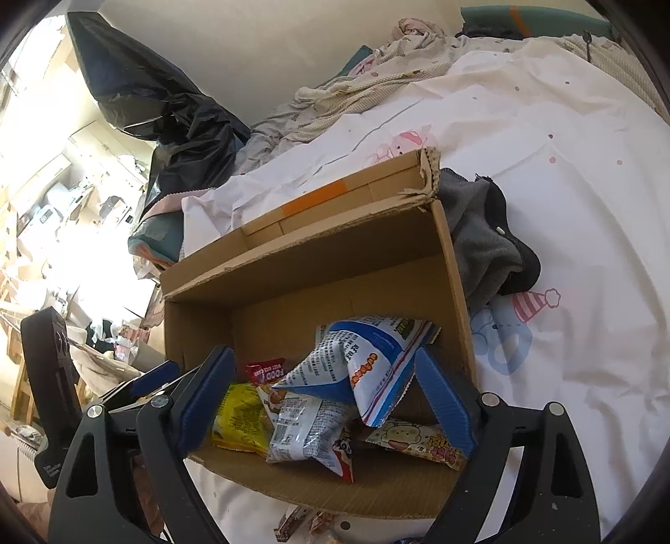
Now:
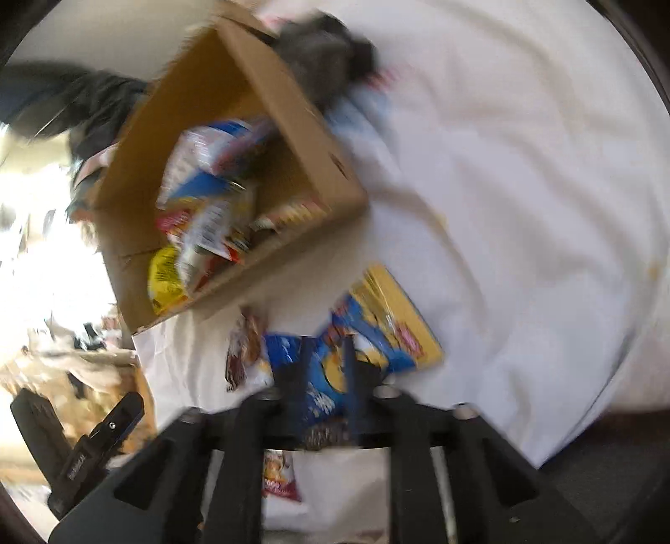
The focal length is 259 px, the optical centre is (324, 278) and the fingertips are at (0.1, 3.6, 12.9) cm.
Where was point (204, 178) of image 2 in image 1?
[336, 387]
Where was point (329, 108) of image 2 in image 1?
[469, 313]
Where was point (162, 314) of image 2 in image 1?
[220, 448]
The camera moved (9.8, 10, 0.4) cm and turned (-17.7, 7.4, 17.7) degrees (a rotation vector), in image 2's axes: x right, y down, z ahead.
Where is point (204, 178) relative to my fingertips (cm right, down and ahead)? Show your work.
In image 1: (336, 387)
Lens distortion: too large to triangulate
Estimated depth ≈ 17.9 cm
Right of the camera ≈ -9.6 cm
Down from the camera ≈ -8.0 cm
From the fingertips = (right, down, depth) − fingertips = (-9.6, -8.0, 17.9) − (0.1, 3.6, 12.9) = (-9.7, -11.6, 5.0) cm
Between the fingers? no
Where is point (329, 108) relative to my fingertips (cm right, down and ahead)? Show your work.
In image 1: (469, 313)
Lens distortion: too large to triangulate
Estimated depth ≈ 22.5 cm
Right of the camera ≈ 0.5 cm
Down from the camera ≈ -17.6 cm
From the fingertips = (right, down, depth) − fingertips = (0.5, -17.6, 22.5) − (0.1, 3.6, 12.9) = (0.4, -21.2, 9.6) cm
Between the fingers? no
